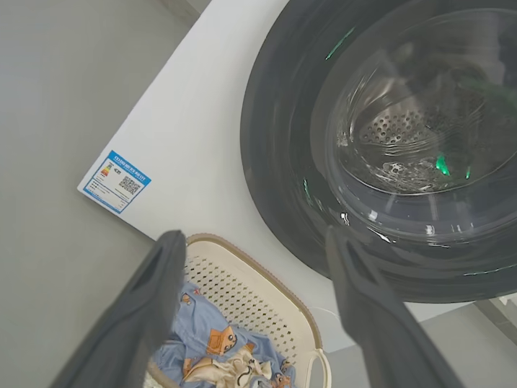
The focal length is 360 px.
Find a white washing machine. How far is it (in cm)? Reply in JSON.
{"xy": [434, 86], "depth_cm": 41.3}
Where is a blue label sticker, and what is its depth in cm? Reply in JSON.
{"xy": [117, 184], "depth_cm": 51.4}
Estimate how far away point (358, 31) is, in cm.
33.9
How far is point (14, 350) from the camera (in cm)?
40.0
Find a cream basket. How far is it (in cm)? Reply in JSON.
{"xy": [257, 304], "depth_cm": 58.6}
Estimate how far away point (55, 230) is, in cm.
50.6
